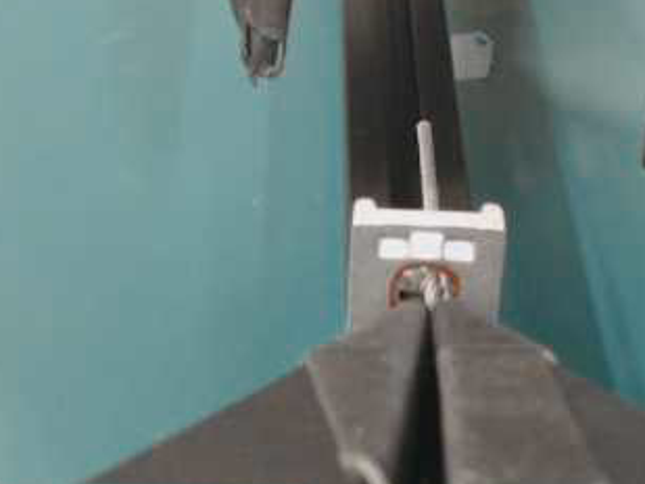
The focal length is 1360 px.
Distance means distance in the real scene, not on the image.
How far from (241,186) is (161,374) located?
0.167 ft

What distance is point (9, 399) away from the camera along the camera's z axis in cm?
22.7

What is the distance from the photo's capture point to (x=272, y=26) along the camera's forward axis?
190mm

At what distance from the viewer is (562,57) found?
0.999ft

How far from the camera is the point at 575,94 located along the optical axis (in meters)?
0.294

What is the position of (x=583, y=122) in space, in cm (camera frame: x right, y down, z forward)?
(5.5, -2.6, 28.7)

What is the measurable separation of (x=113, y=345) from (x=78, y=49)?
90 mm

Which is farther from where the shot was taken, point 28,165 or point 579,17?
point 579,17

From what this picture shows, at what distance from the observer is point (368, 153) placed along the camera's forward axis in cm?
21.7

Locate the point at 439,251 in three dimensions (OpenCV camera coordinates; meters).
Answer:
(0.015, 0.001, 0.178)

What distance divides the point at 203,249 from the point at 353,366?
5.39 inches

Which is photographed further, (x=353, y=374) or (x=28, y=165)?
(x=28, y=165)

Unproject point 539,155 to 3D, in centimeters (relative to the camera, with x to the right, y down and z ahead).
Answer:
(4.5, -1.8, 27.8)

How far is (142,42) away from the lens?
0.304m

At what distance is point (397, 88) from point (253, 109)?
0.061 metres

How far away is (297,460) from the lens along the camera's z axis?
0.315 ft

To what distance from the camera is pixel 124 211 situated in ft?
0.861

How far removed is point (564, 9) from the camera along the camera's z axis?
31.9 cm

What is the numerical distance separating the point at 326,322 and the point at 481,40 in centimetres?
9.6

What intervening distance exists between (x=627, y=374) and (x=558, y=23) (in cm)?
11.0

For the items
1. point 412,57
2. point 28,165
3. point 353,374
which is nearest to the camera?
point 353,374

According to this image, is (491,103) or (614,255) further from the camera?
(491,103)

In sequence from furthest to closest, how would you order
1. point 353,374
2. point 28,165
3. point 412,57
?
point 28,165
point 412,57
point 353,374
